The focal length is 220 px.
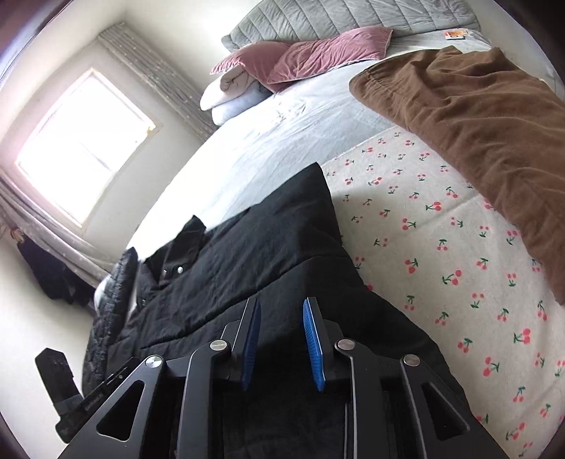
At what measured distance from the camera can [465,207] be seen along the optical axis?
0.156 metres

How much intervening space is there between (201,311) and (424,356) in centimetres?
21.1

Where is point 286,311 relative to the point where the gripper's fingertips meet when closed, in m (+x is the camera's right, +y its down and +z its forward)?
(0.001, 0.007, 0.018)

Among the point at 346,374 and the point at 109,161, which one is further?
the point at 109,161

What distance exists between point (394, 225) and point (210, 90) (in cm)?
145.0

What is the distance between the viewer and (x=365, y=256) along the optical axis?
201mm

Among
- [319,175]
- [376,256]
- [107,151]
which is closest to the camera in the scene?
[376,256]

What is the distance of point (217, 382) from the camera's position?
62 mm

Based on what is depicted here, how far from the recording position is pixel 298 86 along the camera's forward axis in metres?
0.846

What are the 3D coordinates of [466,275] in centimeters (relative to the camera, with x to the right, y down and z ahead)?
(15.0, 2.3, 13.2)

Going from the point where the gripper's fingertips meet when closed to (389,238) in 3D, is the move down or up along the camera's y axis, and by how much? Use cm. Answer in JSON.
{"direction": "up", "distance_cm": 4.5}

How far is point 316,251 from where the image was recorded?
169 mm

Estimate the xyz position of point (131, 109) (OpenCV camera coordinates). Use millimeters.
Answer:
(-1699, -1546, 1628)

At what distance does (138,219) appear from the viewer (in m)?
1.941

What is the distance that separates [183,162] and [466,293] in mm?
2573

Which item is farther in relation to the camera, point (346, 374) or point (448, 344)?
point (448, 344)

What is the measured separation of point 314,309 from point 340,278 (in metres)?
0.057

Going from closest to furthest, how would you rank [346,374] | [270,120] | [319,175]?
[346,374] → [319,175] → [270,120]

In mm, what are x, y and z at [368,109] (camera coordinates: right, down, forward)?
(175, -286, 361)

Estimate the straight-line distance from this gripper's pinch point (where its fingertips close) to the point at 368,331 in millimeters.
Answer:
59

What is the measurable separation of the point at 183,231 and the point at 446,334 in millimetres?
415

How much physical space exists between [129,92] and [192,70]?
757mm

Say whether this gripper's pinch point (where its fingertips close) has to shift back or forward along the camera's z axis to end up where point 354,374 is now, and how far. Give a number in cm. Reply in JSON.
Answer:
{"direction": "back", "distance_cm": 6.9}

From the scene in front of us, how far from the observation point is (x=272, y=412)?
0.134 m

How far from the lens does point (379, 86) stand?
32.1 centimetres

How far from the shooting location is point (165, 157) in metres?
1.989

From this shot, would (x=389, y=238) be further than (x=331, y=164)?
No
